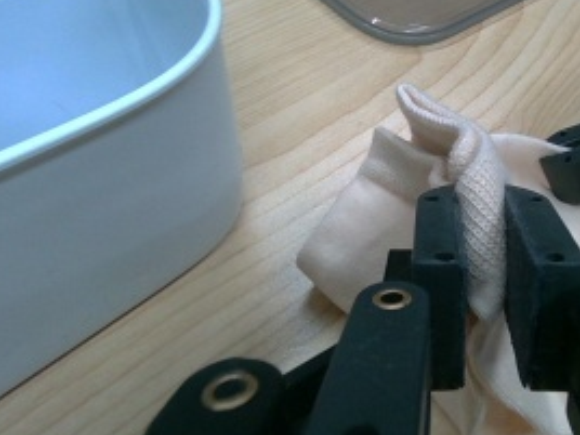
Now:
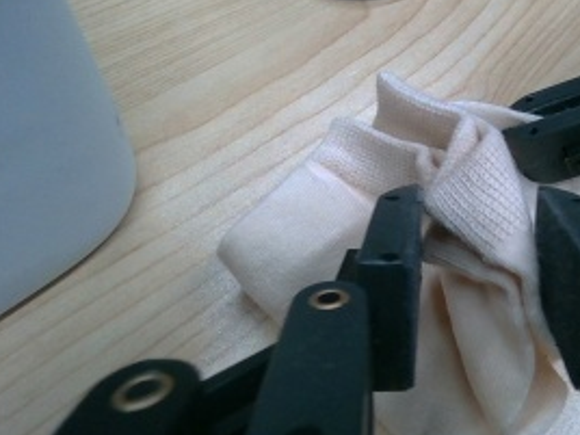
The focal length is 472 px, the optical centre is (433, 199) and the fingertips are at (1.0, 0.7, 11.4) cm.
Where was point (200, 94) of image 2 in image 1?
[285, 125]
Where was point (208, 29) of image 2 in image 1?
[290, 70]
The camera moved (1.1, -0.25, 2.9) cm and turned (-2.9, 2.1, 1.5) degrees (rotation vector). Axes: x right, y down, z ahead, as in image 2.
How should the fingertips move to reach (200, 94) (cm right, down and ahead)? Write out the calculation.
In image 1: (285, 125)
Lens distortion: small
With the camera's turn undone = (285, 125) rotated by (2.9, -2.1, -1.5) degrees = (262, 103)
Parallax in x = 262 - 200 = 62 px
Pixels from centre = 262 - 433 = -171 px
Depth = (focal length * move right - pixels from centre * move ahead) / parallax = (472 * 1.1 - (-171) * 2.9) / 62 = (519.2 - (-495.9)) / 62 = 1015.1 / 62 = 16.4 cm
Right of the camera = (x - centre x) * depth / focal length = (200 - 433) * 16.4 / 472 = -8.1 cm
Down from the camera = (y - centre y) * depth / focal length = (94 - 199) * 16.4 / 472 = -3.6 cm
From the fingertips = (right, down, depth) - fingertips = (-8.1, -3.6, 16.4) - (1.0, 0.7, 11.4) = (-9.1, -4.3, 5.0) cm
If I closed now, would that point be between the fingertips? no
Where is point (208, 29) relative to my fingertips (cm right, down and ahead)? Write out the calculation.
In image 1: (290, 70)
Lens distortion: small
With the camera's turn undone = (290, 70) rotated by (2.9, -2.1, -1.5) degrees = (265, 46)
Parallax in x = 265 - 208 = 57 px
Pixels from centre = 265 - 433 = -168 px
Depth = (focal length * move right - pixels from centre * move ahead) / parallax = (472 * 1.1 - (-168) * 2.9) / 57 = (519.2 - (-487.2)) / 57 = 1006.4 / 57 = 17.7 cm
Right of the camera = (x - centre x) * depth / focal length = (208 - 433) * 17.7 / 472 = -8.4 cm
Down from the camera = (y - centre y) * depth / focal length = (29 - 199) * 17.7 / 472 = -6.4 cm
From the fingertips = (right, down, depth) - fingertips = (-8.4, -6.4, 17.7) - (1.0, 0.7, 11.4) = (-9.4, -7.1, 6.3) cm
If I closed now, would that point be between the fingertips? no
